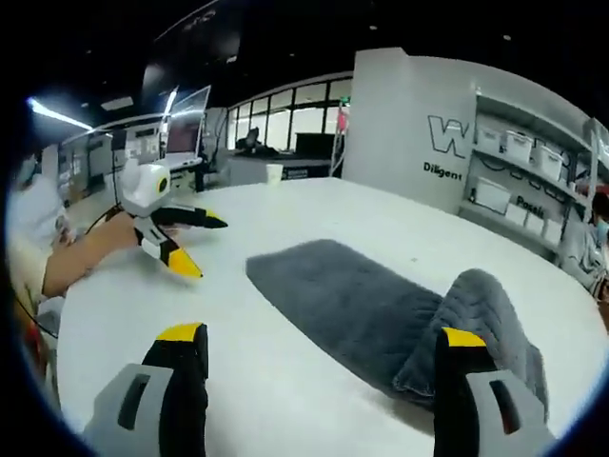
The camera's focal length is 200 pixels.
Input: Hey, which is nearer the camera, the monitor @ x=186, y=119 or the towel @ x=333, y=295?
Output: towel
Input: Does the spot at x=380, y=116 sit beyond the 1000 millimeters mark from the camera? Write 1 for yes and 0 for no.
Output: 1
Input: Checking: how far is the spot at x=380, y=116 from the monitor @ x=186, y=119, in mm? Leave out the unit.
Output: 2510
